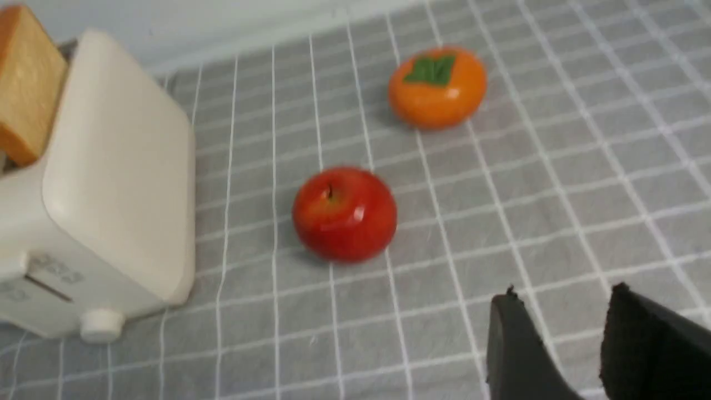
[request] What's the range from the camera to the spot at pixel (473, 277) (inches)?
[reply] Roughly 14.8 in from the viewpoint.
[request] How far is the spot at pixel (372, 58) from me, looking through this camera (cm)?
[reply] Maybe 55.4 cm.
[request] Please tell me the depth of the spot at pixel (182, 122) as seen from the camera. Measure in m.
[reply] 0.485 m, roughly.
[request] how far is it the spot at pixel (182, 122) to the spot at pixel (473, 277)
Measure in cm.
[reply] I'd say 31.0 cm.
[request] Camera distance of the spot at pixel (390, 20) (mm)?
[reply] About 583 mm from the camera.
